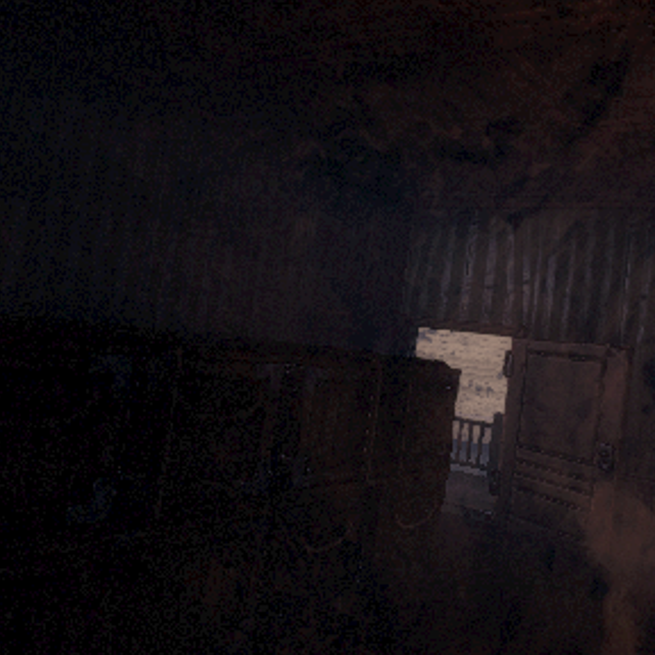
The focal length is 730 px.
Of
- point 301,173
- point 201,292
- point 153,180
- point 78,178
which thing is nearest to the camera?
point 78,178

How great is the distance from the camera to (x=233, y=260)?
23.8ft

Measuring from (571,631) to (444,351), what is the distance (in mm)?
17029

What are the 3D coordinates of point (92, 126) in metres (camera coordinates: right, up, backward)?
(-1.82, 1.60, -6.01)

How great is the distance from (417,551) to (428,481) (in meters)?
0.59

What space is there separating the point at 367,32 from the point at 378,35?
8 centimetres

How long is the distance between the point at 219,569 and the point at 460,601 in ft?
7.70

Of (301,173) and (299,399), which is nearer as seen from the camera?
(299,399)

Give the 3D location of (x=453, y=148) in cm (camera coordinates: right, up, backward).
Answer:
(128, 180, -711)

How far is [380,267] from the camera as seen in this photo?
29.8ft

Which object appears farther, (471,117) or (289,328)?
(289,328)

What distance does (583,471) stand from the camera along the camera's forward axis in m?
7.27

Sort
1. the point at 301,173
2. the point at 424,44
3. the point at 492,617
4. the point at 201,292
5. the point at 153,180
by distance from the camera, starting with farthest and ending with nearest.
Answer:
the point at 301,173 > the point at 201,292 > the point at 153,180 > the point at 492,617 > the point at 424,44

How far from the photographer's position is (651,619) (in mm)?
5656

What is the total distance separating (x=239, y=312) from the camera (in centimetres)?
739

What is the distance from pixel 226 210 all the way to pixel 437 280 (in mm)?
3186

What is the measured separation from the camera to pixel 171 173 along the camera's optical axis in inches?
260

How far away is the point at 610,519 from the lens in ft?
22.7

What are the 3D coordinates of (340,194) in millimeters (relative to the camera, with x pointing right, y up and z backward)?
(174, 1539, -8365)

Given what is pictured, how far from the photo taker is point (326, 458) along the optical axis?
16.4 feet

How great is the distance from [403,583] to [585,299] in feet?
12.6

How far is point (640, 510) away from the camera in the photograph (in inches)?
288

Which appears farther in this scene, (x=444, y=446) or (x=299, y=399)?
(x=444, y=446)
